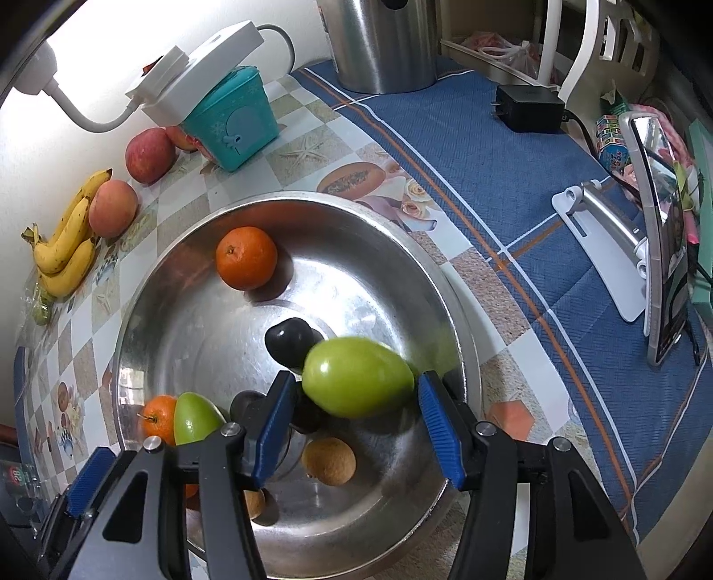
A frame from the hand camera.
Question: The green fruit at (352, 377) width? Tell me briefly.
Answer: About 4.9 cm, judging by the image.

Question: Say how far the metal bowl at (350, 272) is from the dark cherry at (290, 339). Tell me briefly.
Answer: Around 5.4 cm.

